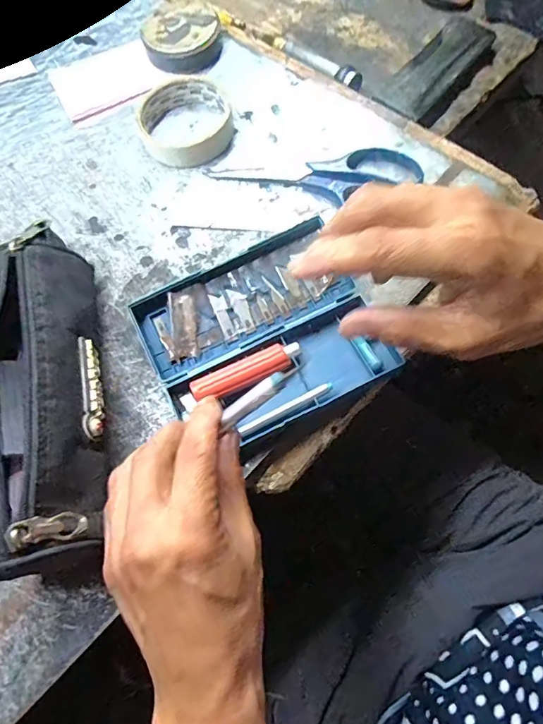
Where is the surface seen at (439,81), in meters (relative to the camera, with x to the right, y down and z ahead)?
(0.161, -0.268, 0.451)

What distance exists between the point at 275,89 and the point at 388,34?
6.16 inches

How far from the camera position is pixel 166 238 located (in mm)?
396

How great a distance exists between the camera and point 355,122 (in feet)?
1.366

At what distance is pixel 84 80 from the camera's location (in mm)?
467

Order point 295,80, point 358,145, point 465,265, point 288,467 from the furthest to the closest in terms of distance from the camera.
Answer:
1. point 295,80
2. point 358,145
3. point 288,467
4. point 465,265

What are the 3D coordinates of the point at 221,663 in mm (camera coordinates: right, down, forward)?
(-23, 137, 215)

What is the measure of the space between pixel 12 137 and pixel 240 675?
1.588 feet

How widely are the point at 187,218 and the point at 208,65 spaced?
0.601 feet

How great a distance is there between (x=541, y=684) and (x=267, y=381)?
0.235 m

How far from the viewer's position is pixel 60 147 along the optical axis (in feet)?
1.447

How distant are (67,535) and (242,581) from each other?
0.103 metres

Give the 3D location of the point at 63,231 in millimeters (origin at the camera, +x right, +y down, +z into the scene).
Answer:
(-178, -111, 404)

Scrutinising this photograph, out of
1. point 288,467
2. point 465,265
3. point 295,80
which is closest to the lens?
point 465,265

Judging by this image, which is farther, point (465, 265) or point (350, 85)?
point (350, 85)

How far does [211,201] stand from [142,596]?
1.012ft

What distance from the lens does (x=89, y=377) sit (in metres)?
0.311

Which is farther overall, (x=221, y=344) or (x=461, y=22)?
(x=461, y=22)

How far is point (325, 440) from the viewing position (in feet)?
1.081

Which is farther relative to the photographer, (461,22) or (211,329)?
(461,22)

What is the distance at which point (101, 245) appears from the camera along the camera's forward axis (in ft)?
1.305

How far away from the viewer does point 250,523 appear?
0.811 feet

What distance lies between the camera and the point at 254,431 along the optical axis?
0.317 meters
